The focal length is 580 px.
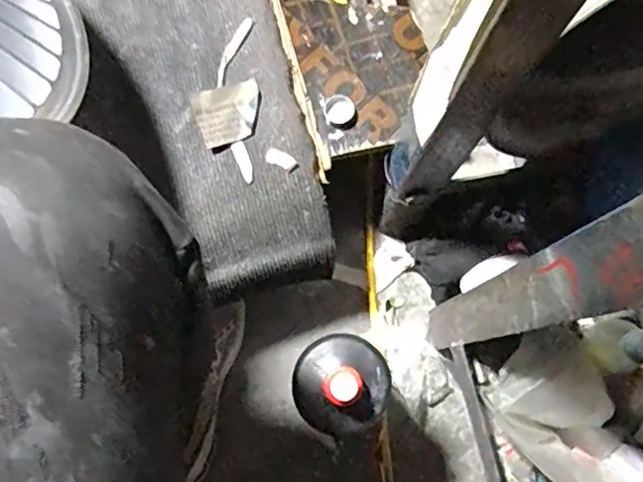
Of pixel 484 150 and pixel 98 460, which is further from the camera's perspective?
pixel 484 150

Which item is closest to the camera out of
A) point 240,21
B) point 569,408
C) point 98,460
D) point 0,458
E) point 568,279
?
point 0,458

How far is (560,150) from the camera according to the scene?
624mm

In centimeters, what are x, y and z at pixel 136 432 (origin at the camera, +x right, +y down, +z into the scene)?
(-7.7, 8.0, 24.3)

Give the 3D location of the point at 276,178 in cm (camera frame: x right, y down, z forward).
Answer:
(-4.3, -6.1, 55.8)

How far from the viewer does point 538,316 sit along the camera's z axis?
1.261ft

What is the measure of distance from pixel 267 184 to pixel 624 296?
0.351m

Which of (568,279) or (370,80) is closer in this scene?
(568,279)

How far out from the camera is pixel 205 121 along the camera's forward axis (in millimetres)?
562

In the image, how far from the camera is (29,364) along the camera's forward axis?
0.207 metres

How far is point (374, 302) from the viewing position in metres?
0.715

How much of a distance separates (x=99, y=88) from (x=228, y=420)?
1.312ft

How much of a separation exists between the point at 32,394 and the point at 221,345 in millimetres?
462

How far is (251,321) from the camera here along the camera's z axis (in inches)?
28.40

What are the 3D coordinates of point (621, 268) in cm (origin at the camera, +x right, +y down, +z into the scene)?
(14.4, 1.3, 27.9)

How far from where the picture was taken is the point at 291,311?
0.726 meters

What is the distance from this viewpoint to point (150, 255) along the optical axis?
25.6cm

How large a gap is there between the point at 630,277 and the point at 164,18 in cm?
50.5

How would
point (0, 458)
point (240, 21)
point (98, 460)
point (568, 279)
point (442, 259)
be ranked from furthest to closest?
1. point (442, 259)
2. point (240, 21)
3. point (568, 279)
4. point (98, 460)
5. point (0, 458)

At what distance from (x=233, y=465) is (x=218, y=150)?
379 millimetres

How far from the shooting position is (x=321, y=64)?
0.605 m

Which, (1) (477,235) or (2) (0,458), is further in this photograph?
(1) (477,235)

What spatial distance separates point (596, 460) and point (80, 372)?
524 millimetres
